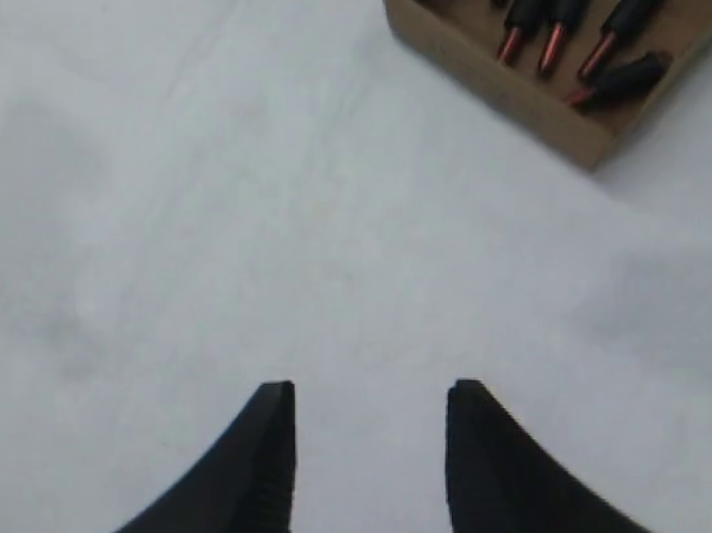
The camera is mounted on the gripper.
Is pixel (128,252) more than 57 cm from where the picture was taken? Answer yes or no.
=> no
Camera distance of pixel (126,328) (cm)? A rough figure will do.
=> I'd say 38 cm.
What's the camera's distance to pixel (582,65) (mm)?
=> I'd say 345 mm.
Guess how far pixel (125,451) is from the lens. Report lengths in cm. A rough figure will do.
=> Estimated at 37 cm.
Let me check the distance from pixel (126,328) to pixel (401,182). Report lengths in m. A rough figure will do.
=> The distance is about 0.18 m.
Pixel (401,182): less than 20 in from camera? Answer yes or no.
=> yes
